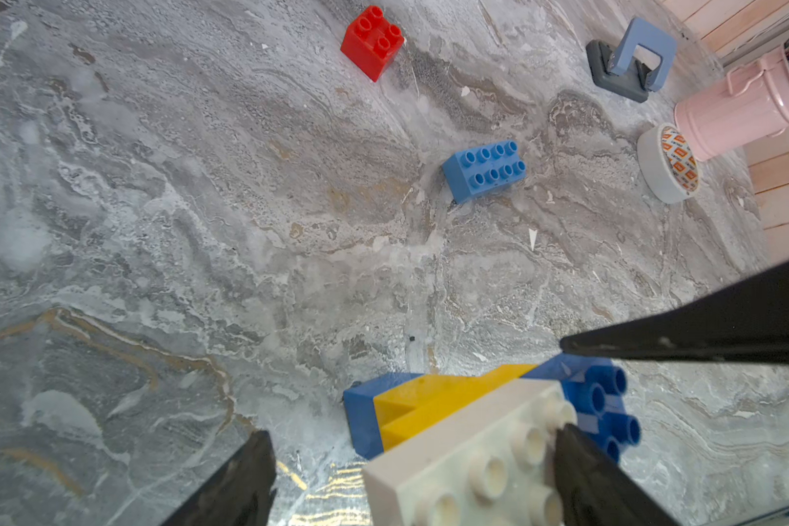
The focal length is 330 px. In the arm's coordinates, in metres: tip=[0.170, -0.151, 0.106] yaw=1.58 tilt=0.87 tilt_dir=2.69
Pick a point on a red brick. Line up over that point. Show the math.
Red brick: at (371, 42)
Where the gripper would land: (415, 440)
Gap right in the picture ≈ 0.009 m, ignoring height (the point only appears left of the landing spot because of the viewpoint)
Gap up in the picture ≈ 0.214 m
Picture right, in the arm's axes = (cos(yaw), sin(yaw)) = (cos(1.58), sin(1.58)) = (-0.009, 1.000)
Picture up, in the arm's axes = (-sin(yaw), cos(yaw)) = (-1.000, -0.009)
Move = gap right · picture right + gap up · picture up = 0.009 · (-0.009, 1.000) + 0.214 · (-1.000, -0.009) = (-0.214, 0.007) m
Goal = tip + move = (0.170, -0.151) + (-0.214, 0.007) = (-0.044, -0.144) m
Distance to move = √((-0.214)² + 0.007²) = 0.214 m
Lined up already (within 0.02 m)? 0.214 ≥ 0.02, so no
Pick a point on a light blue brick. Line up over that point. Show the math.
Light blue brick: at (485, 170)
Where the gripper would land: (415, 440)
Gap right in the picture ≈ 0.101 m
Gap up in the picture ≈ 0.146 m
Picture right, in the arm's axes = (cos(yaw), sin(yaw)) = (cos(1.58), sin(1.58)) = (-0.009, 1.000)
Picture up, in the arm's axes = (-sin(yaw), cos(yaw)) = (-1.000, -0.009)
Move = gap right · picture right + gap up · picture up = 0.101 · (-0.009, 1.000) + 0.146 · (-1.000, -0.009) = (-0.147, 0.100) m
Goal = tip + move = (0.170, -0.151) + (-0.147, 0.100) = (0.023, -0.051) m
Distance to move = √((-0.147)² + 0.100²) = 0.178 m
Lined up already (within 0.02 m)? 0.178 ≥ 0.02, so no
